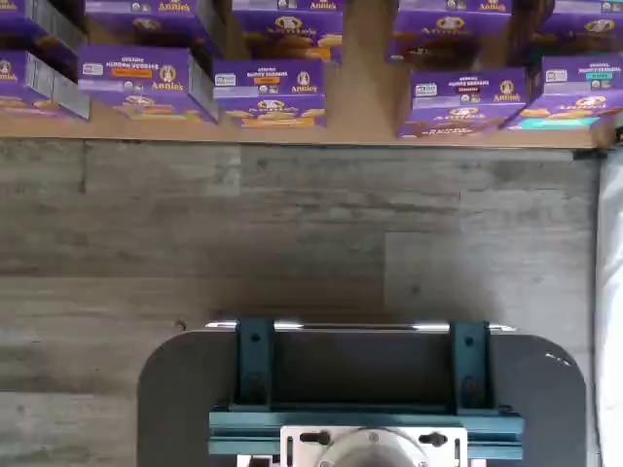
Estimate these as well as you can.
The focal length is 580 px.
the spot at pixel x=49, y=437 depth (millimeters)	1008
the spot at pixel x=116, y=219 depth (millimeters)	1002
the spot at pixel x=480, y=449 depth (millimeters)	606
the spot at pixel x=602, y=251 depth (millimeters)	959
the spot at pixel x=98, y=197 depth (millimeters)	1002
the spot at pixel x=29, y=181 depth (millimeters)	1006
